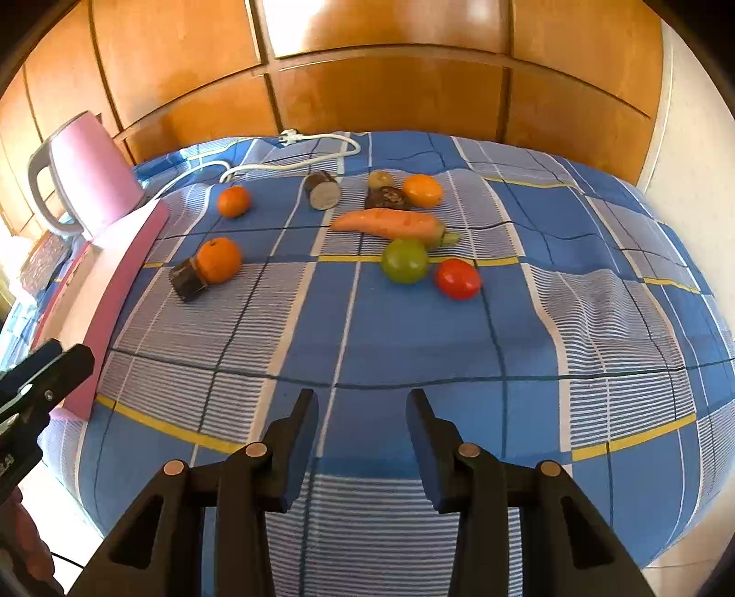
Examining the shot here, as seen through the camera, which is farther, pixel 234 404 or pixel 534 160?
pixel 534 160

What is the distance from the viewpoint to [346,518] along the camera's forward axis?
105 mm

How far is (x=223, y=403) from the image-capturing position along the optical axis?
0.147 meters

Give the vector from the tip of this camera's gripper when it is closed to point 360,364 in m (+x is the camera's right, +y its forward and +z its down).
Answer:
(-0.002, 0.029, -0.011)

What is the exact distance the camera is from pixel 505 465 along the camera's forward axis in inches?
2.71

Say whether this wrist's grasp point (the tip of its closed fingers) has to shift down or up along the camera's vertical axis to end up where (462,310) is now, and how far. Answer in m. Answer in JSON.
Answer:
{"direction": "up", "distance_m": 0.042}

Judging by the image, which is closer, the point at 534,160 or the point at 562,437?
the point at 562,437

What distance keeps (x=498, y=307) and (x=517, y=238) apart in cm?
8.9

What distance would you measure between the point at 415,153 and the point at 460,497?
1.225 feet

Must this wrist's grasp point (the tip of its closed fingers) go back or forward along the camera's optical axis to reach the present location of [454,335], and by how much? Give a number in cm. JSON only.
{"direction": "forward", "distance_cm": 3.6}

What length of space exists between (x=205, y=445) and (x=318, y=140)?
16.15 inches

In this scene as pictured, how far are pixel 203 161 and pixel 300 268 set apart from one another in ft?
1.349

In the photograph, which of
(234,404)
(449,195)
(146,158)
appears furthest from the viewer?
(146,158)

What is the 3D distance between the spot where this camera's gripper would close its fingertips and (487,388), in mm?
65

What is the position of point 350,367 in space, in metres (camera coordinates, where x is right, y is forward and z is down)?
(-0.006, 0.158, 0.027)

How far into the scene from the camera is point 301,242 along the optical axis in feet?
0.778

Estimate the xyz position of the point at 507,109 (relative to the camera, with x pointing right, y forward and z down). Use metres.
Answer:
(0.246, 0.329, -0.353)

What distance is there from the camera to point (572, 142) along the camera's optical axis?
33.8 cm

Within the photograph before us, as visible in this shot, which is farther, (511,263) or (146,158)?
(146,158)

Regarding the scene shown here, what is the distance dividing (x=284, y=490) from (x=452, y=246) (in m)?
0.207

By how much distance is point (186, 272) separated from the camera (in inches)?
7.46

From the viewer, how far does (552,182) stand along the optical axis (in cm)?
27.6

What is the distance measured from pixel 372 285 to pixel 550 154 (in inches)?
16.89

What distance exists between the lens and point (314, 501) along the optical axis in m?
0.110

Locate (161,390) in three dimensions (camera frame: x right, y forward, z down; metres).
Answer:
(-0.138, 0.154, 0.049)

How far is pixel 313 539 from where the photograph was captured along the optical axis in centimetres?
9.9

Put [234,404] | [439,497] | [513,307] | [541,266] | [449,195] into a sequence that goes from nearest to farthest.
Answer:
[439,497] < [234,404] < [513,307] < [541,266] < [449,195]
